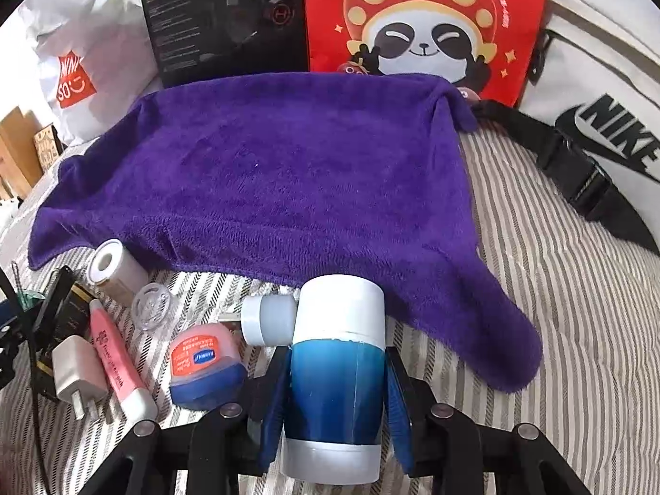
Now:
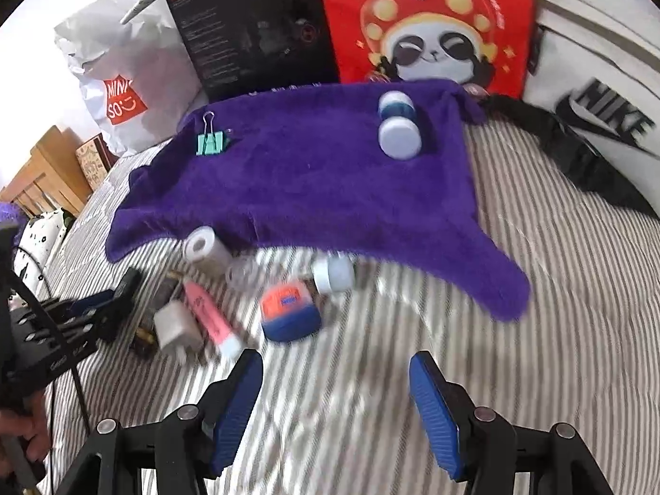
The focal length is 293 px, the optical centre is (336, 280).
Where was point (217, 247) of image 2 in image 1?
[125, 269]
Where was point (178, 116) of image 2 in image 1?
[129, 103]
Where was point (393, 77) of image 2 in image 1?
[372, 69]
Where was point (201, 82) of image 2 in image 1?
[157, 65]
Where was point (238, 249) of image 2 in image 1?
[156, 271]
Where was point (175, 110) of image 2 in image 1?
[127, 97]
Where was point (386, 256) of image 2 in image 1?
hidden
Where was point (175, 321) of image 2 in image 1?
[73, 361]
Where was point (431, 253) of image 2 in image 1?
[411, 297]
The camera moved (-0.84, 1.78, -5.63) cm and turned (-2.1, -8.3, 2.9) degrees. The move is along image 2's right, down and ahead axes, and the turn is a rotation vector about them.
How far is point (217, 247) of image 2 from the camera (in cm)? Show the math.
In image 1: (125, 269)
Lens distortion: too large to triangulate
Estimated depth ≈ 20.1 cm
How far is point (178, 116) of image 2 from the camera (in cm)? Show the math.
In image 1: (129, 103)
Lens distortion: too large to triangulate
Estimated depth ≈ 36.1 cm
